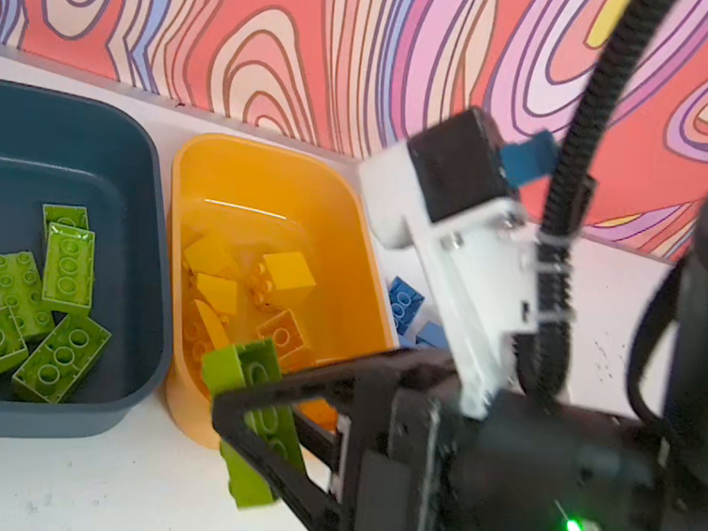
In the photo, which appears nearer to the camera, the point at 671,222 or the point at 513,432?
the point at 513,432

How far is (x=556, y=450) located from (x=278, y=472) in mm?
96

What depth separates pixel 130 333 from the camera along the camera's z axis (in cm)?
42.9

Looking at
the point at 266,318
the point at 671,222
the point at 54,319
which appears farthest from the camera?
the point at 671,222

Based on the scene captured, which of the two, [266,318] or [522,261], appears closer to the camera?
[522,261]

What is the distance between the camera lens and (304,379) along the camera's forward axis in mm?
225

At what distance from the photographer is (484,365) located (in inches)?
8.46

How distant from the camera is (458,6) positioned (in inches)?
24.72

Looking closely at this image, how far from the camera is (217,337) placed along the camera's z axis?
43.1 cm

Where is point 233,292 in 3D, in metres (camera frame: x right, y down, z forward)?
(-0.093, 0.019, 0.465)

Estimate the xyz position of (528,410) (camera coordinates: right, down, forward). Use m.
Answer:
(0.053, 0.044, 0.212)

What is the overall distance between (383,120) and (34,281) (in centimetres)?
41.7

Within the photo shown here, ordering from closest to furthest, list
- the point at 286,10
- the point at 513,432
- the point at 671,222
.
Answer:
the point at 513,432 < the point at 286,10 < the point at 671,222

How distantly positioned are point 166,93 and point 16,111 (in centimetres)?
20.4

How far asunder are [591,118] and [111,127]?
1.256 ft

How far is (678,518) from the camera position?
186 millimetres

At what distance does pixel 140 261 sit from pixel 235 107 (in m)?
0.261

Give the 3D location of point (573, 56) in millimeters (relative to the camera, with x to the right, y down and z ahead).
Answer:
(208, -190, 689)

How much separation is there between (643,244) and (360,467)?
0.789 metres

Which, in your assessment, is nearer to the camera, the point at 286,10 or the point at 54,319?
the point at 54,319

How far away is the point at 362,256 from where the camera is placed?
1.702 feet

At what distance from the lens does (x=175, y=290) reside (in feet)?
1.312

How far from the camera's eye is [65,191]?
1.562ft
